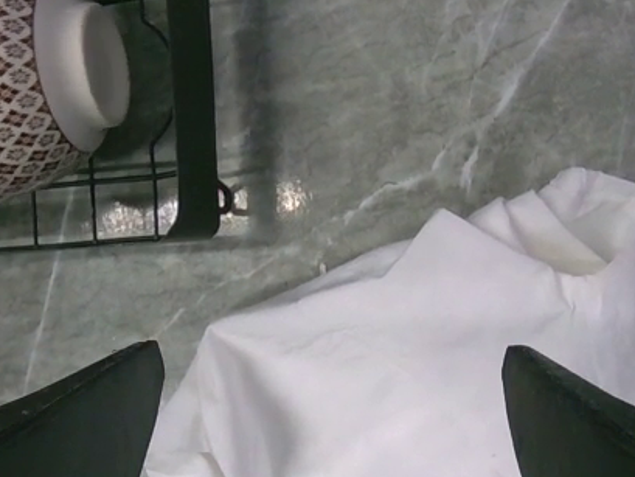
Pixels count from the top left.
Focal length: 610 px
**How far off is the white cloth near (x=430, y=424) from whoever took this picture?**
Approx. 29.8 cm.

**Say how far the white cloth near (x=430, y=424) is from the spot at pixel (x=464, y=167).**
Approx. 13.1 cm.

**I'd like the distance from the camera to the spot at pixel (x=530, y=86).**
Approx. 30.0 cm.

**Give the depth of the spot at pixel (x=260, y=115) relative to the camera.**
Approx. 33.3 cm.

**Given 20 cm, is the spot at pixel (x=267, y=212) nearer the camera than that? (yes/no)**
No.

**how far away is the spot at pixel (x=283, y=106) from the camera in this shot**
Approx. 33.0 cm.

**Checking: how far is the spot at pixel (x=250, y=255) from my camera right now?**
Approx. 33.5 cm.

